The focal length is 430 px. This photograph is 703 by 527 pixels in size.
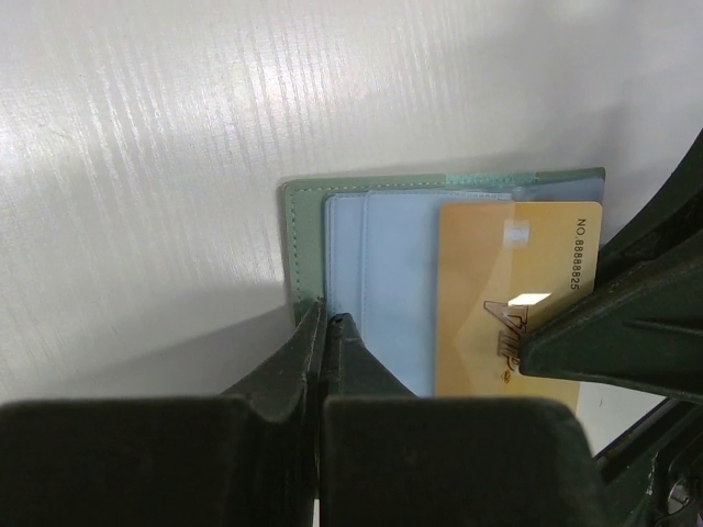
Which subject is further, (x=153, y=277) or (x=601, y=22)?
(x=601, y=22)

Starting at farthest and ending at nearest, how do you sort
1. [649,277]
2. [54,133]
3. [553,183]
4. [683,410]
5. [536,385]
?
[683,410] → [553,183] → [536,385] → [649,277] → [54,133]

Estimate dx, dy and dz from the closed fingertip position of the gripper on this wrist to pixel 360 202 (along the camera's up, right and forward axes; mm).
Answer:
(41, 9, -4)

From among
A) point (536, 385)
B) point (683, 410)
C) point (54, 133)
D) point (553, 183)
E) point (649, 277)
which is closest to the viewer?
point (54, 133)

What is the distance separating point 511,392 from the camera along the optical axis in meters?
0.16

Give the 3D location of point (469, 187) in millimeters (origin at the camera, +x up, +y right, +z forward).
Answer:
(32, 44, 166)

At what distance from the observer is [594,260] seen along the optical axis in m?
0.15

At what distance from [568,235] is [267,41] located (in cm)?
11.6

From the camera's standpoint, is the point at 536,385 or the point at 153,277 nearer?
the point at 153,277

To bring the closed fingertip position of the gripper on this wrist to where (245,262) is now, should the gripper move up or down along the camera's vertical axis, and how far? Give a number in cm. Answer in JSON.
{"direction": "up", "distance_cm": 2.1}

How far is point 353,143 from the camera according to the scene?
14.9 centimetres

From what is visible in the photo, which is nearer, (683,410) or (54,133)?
(54,133)

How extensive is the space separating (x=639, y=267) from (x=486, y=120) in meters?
0.08

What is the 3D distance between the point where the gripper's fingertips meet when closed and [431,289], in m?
0.04

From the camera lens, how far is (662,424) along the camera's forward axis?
0.32 meters

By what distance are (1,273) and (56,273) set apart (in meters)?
0.01

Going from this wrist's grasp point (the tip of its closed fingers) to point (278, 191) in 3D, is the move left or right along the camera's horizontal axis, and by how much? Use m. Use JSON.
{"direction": "left", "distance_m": 0.018}

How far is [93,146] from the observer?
11.2 cm

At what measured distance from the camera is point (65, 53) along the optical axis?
0.347 feet

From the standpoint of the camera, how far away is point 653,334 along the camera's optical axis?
0.14m

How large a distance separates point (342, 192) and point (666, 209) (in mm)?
112

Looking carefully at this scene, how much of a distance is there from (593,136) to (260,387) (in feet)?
0.69

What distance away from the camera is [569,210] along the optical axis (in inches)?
5.67

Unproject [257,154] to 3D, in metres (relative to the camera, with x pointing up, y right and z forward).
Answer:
(0.036, -0.030, 0.133)

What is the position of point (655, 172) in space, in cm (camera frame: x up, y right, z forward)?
(5.6, 17.5, 24.8)

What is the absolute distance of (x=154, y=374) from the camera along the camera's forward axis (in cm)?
12.9
